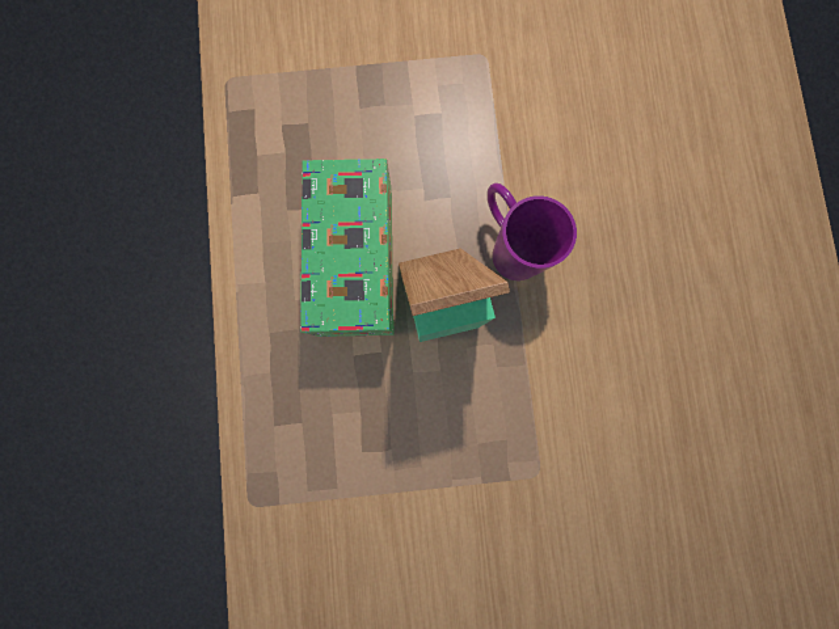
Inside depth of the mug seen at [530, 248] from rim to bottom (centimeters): 9.6
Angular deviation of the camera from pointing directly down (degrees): 6
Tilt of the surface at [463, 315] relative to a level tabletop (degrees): 0
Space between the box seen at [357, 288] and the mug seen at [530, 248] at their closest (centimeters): 11.1
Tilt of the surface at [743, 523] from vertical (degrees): 90
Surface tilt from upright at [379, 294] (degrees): 90
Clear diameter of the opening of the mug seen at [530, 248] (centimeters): 6.8
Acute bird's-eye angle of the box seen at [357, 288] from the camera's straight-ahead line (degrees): 2
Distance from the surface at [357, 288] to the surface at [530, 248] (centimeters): 22.4
